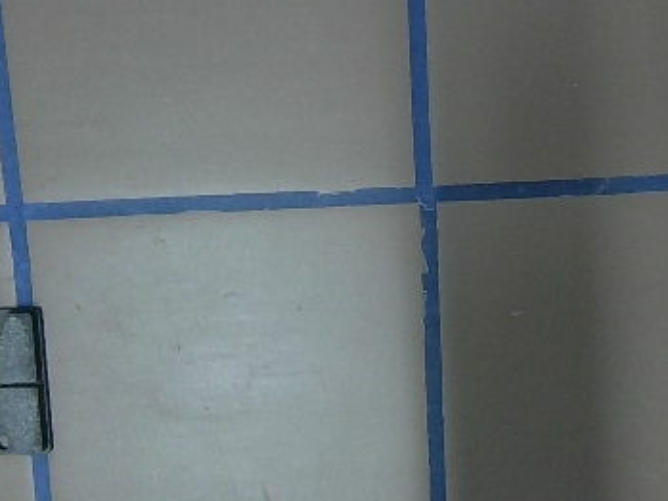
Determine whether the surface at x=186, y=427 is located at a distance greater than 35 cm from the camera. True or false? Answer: True
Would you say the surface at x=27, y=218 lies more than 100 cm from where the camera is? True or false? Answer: False
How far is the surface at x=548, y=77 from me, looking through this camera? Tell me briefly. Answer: Measured from the camera, the surface at x=548, y=77 is 50.5 cm away.
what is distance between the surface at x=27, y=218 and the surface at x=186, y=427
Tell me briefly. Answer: The distance of the surface at x=27, y=218 from the surface at x=186, y=427 is about 15.5 cm.
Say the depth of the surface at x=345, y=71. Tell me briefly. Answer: In camera coordinates, the surface at x=345, y=71 has a depth of 50.8 cm.
